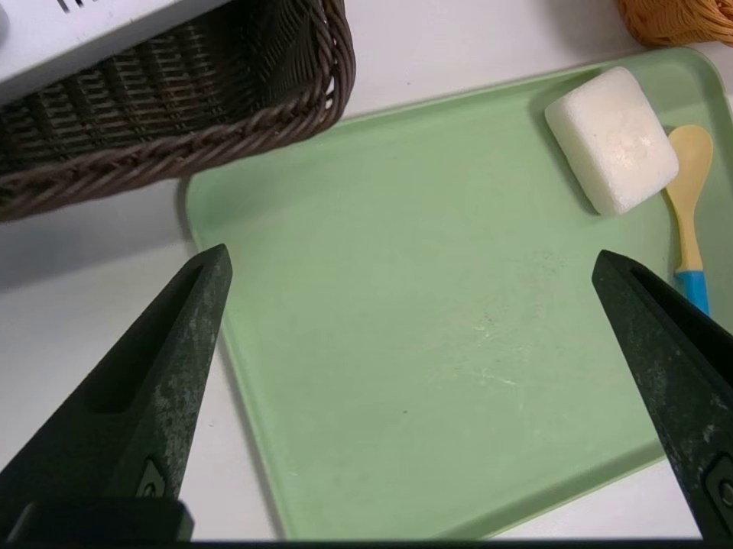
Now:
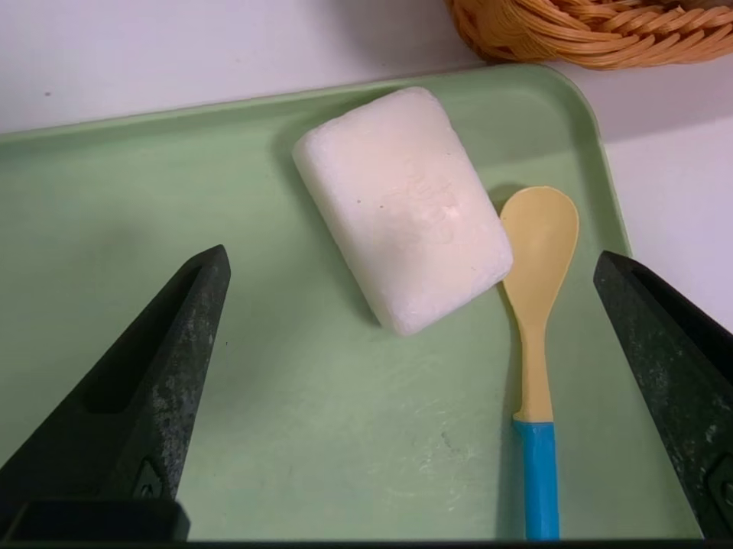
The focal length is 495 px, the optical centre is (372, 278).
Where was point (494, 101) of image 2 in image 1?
[654, 72]
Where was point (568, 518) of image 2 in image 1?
hidden
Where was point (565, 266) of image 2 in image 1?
[704, 176]
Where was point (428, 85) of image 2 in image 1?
[623, 65]
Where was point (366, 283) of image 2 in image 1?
[596, 184]
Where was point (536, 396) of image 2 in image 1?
[691, 255]
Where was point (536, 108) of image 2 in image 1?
[680, 75]
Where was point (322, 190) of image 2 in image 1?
[572, 130]
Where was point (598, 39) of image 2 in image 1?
out of view
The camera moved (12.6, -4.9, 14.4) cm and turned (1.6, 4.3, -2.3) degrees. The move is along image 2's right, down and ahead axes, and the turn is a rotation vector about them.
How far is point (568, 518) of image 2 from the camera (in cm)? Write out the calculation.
Match in image 1: hidden, so can't triangulate
Depth by eye: about 22.5 cm
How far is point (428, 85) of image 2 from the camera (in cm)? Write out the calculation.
Match in image 1: (623, 65)
Lens distortion: small
Corrected for the turn = (623, 65) rotated by (-1.6, -4.3, 2.3) degrees = (583, 97)
Disparity in x = 583 - 428 = 155 px
Pixels from centre = 583 - 372 = 211 px
Depth = (focal length * move right - pixels from centre * move ahead) / disparity = (495 * 12.6 - 211 * 14.4) / 155 = (6237 - 3038.4) / 155 = 3198.6 / 155 = 20.6 cm
